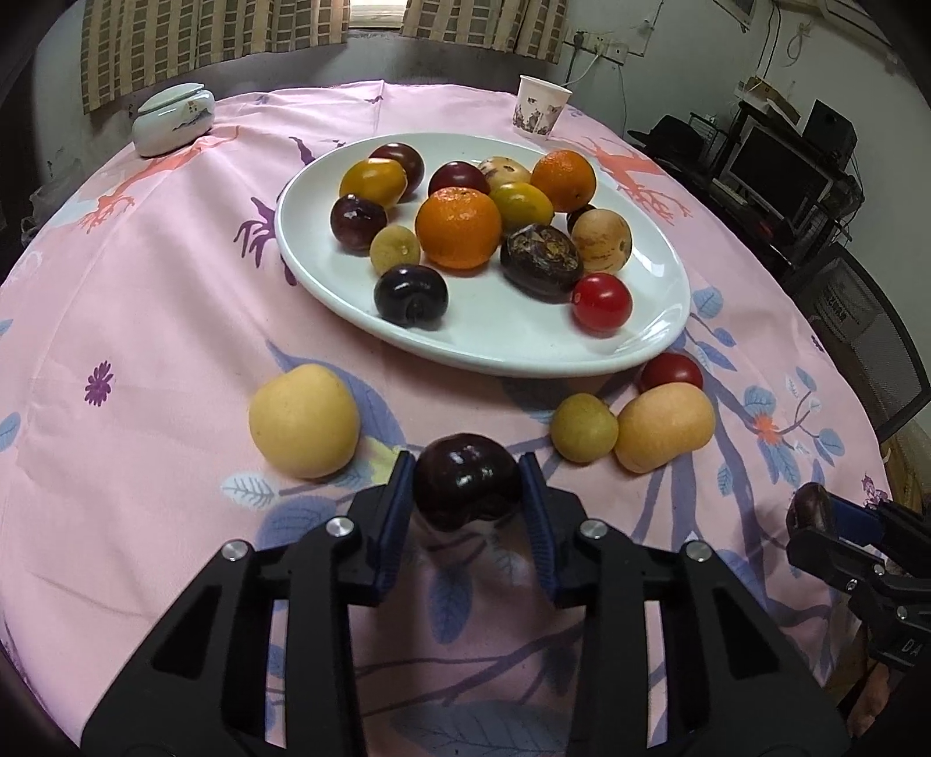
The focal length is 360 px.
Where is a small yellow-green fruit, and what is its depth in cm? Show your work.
Location: (583, 426)
Endpoints: (558, 452), (608, 407)
Span in pixels = sqrt((608 - 558)**2 + (452 - 407)**2) = 67 px
Actual span ~ 2.6 cm
Distance = focal length * actual span / span in pixels = 360 * 2.6 / 67 = 14.0 cm
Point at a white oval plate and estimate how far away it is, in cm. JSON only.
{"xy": [495, 344], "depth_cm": 16.1}
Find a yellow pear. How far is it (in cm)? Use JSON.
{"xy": [303, 420], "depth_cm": 10.2}
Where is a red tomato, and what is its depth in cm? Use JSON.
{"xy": [671, 372], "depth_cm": 14.8}
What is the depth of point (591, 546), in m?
0.071
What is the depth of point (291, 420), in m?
0.101
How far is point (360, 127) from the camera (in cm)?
34.4
